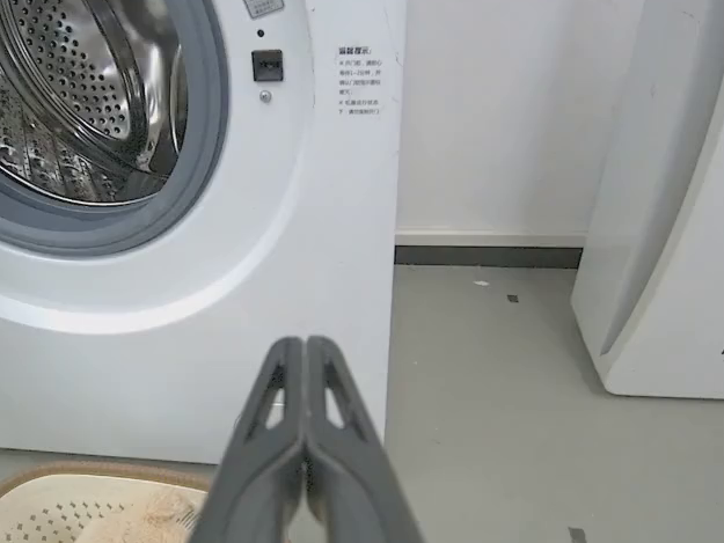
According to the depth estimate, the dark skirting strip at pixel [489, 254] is one hundred eight centimetres from the camera.
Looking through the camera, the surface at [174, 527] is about forty-nine centimetres away.
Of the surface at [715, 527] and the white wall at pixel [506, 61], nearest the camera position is the surface at [715, 527].
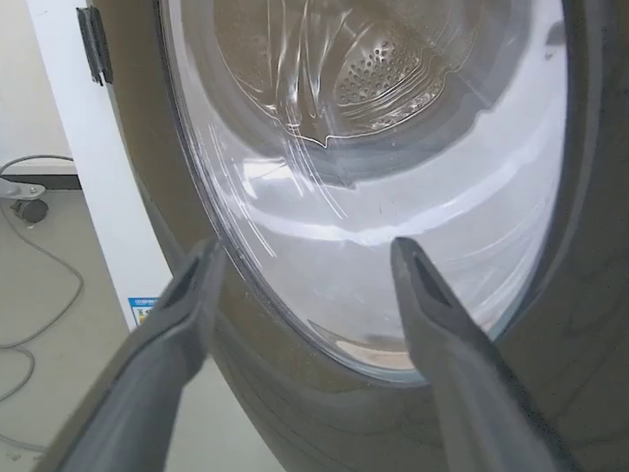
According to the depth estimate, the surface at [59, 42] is thirty-eight centimetres from the camera.
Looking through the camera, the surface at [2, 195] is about one hundred centimetres away.
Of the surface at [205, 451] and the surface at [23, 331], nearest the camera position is the surface at [205, 451].
